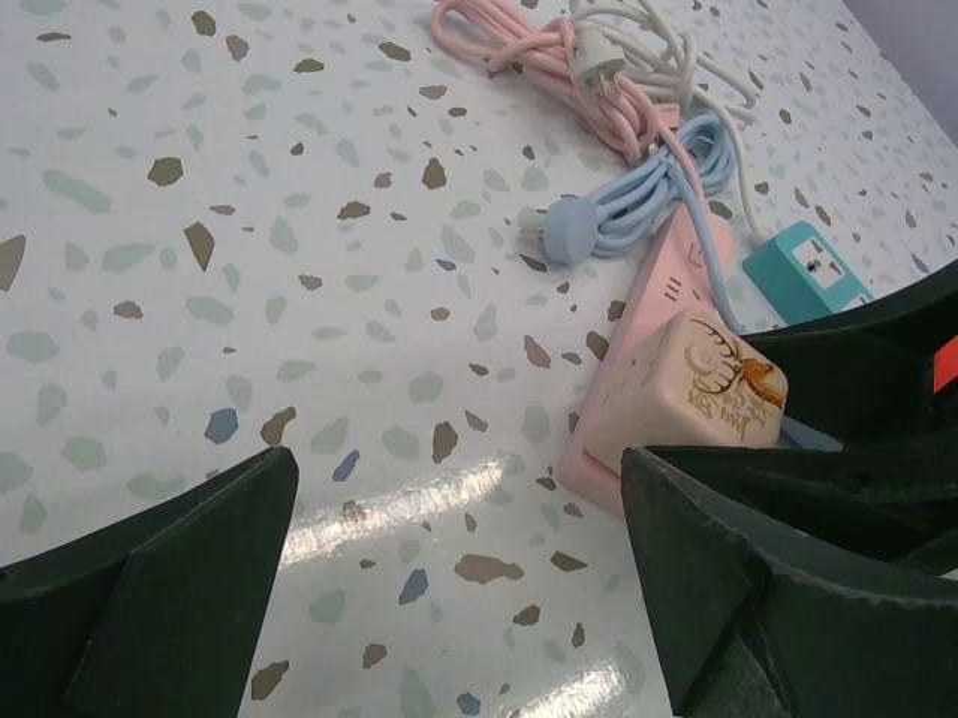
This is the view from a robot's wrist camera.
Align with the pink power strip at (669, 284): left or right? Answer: right
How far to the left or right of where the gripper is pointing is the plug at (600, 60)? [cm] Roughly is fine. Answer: 8 to the right
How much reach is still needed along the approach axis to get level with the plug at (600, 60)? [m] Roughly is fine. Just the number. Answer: 0.28
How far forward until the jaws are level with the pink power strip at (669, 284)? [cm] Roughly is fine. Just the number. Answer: 17
